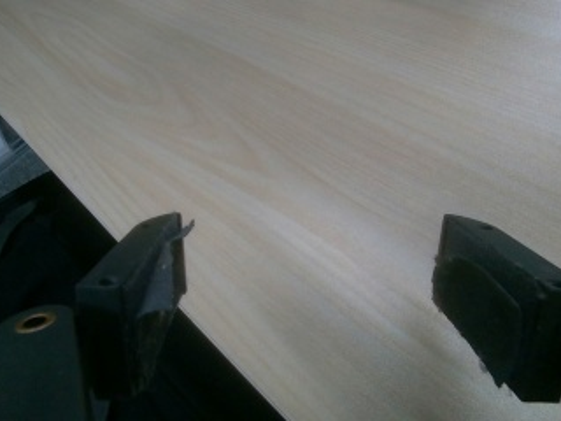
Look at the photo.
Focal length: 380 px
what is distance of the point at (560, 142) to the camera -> That's 14.4 centimeters.
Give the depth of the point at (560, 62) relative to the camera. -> It's 16.4 centimeters away.
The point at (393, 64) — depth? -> Estimated at 18.2 centimeters.
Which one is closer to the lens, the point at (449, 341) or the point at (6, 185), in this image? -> It looks like the point at (449, 341) is nearer.
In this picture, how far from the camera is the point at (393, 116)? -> About 16.6 centimeters.
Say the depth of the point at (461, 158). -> About 14.9 centimeters.
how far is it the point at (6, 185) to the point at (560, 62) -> I get 115.1 centimeters.
